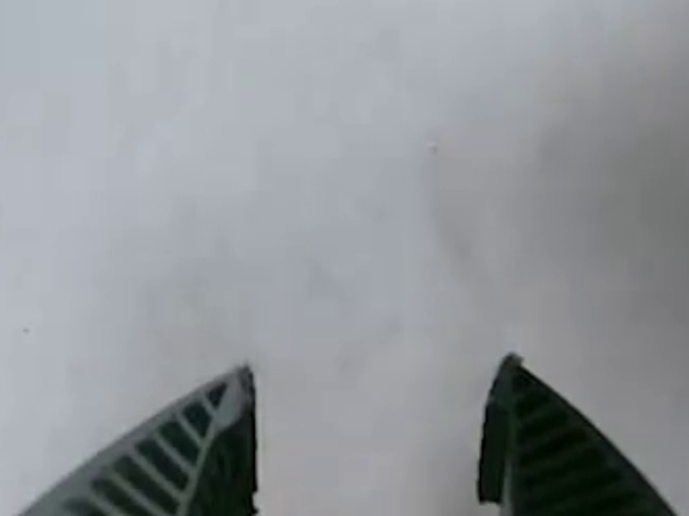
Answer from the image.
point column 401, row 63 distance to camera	7.2 inches
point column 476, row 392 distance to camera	6.0 inches
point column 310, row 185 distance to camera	7.2 inches
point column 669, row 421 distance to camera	5.4 inches
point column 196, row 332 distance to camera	7.1 inches
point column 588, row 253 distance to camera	5.9 inches
